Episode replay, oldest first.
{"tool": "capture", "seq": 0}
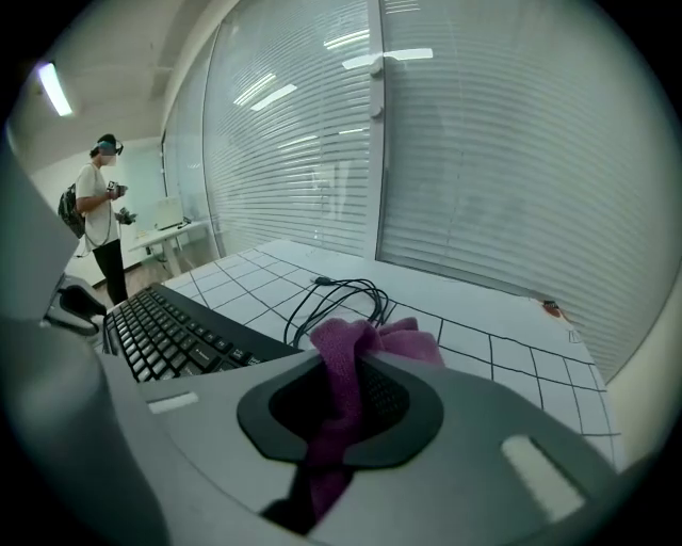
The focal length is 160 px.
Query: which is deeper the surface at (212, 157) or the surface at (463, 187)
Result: Of the surface at (212, 157) and the surface at (463, 187), the one sitting further away is the surface at (212, 157).
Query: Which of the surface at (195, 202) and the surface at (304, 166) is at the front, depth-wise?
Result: Of the two, the surface at (195, 202) and the surface at (304, 166), the one nearest the camera is the surface at (304, 166).
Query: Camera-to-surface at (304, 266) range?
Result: The surface at (304, 266) is at a depth of 342 millimeters.
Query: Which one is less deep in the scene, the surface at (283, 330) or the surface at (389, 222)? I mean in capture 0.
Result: In the comparison between the surface at (283, 330) and the surface at (389, 222), the closer to the camera is the surface at (283, 330).
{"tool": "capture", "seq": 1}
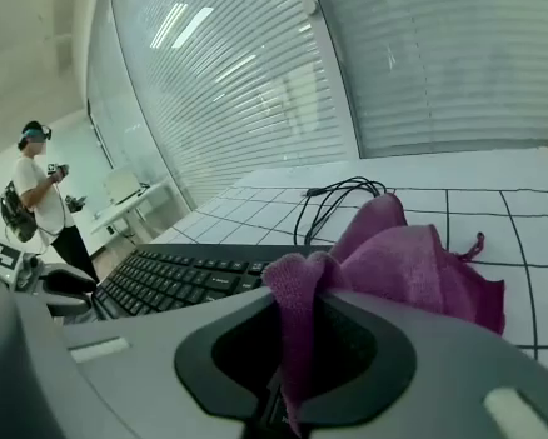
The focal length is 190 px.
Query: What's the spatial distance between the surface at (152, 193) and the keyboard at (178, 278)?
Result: The distance from the surface at (152, 193) to the keyboard at (178, 278) is 1409 millimeters.
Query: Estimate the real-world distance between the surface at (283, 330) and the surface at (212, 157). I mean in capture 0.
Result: The vector from the surface at (283, 330) to the surface at (212, 157) has a length of 1101 millimeters.
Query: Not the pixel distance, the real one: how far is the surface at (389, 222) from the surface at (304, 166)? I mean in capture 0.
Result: From the surface at (389, 222) to the surface at (304, 166) it is 290 millimeters.
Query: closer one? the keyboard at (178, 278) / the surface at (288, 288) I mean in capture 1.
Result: Comparing the keyboard at (178, 278) and the surface at (288, 288), the smaller distance from the camera belongs to the surface at (288, 288).
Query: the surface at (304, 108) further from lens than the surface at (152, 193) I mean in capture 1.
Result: no
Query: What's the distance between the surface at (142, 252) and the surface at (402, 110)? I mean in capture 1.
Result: The distance separating the surface at (142, 252) and the surface at (402, 110) is roughly 544 millimeters.
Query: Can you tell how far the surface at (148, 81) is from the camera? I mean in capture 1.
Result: The surface at (148, 81) has a depth from the camera of 718 millimeters.
